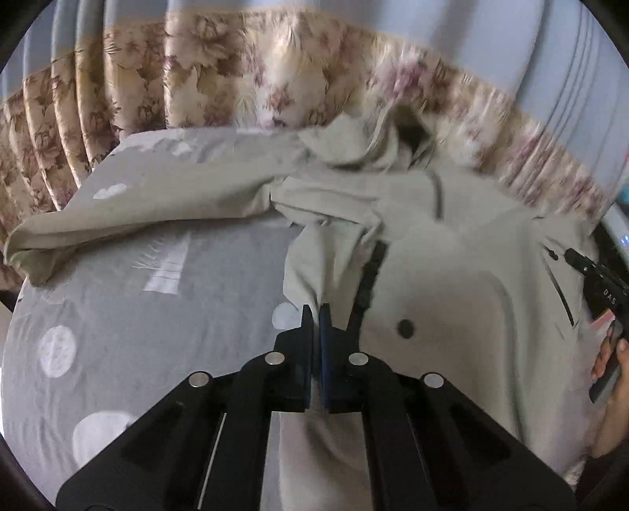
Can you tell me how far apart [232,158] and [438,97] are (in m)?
0.536

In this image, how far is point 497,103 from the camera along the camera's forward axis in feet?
1.283

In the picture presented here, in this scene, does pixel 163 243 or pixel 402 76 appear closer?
pixel 163 243

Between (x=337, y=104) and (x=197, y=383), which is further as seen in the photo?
(x=337, y=104)

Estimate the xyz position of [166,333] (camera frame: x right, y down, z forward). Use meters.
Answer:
(-0.121, 0.067, 0.166)

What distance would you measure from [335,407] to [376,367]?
0.019m

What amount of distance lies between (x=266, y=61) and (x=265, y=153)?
0.197m

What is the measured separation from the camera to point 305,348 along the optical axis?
8.7 cm

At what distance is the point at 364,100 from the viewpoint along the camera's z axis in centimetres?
48.5

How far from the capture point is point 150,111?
410 mm

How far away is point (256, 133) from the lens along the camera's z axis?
41.0 centimetres

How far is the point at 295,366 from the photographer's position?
0.256 feet

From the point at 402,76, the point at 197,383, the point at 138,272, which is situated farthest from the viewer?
the point at 402,76

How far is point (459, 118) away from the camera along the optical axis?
482mm

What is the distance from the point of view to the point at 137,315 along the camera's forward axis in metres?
0.166

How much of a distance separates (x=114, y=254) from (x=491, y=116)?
0.784m

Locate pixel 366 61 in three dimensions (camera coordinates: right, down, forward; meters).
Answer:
(0.117, -0.431, 0.414)
